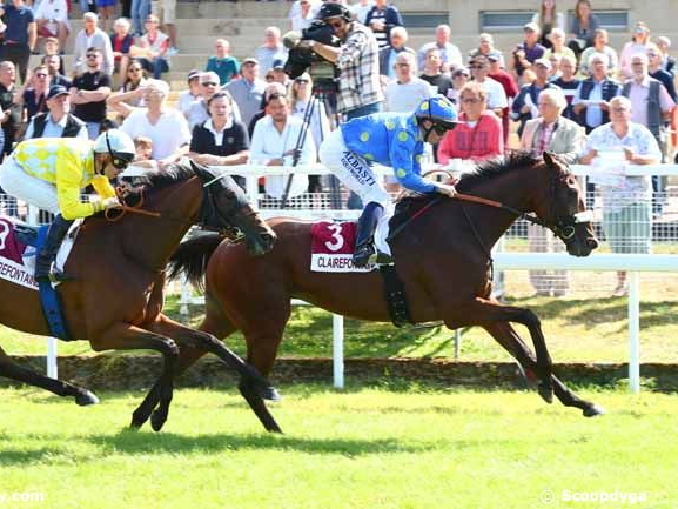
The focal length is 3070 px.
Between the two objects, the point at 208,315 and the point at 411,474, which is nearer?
the point at 411,474

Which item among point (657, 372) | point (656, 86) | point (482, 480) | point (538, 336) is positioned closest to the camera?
point (482, 480)

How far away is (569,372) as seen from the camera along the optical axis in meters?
22.3

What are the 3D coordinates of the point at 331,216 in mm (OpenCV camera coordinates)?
(-53, -283, 23172)

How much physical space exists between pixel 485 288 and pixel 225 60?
1386cm

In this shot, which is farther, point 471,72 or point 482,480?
point 471,72

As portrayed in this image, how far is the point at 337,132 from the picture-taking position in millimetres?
19625

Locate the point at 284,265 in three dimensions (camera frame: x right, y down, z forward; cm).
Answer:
(-34, 7, 1958)

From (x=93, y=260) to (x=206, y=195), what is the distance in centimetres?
79

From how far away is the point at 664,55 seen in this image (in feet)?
106

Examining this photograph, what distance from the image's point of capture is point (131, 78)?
31.0 meters

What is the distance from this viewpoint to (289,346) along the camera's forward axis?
78.9 ft

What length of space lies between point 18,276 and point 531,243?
5922 mm

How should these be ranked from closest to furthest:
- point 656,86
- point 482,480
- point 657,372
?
point 482,480 < point 657,372 < point 656,86

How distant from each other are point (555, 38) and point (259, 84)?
3.73m

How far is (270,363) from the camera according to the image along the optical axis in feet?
63.9

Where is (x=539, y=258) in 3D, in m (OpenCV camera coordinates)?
(1.45, 0.03, 22.17)

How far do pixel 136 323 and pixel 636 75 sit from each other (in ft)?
36.0

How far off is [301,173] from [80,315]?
520cm

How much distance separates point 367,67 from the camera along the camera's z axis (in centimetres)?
2333

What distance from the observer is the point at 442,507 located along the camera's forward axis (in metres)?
14.4

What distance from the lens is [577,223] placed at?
62.3 feet

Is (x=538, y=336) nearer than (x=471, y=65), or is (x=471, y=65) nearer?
(x=538, y=336)
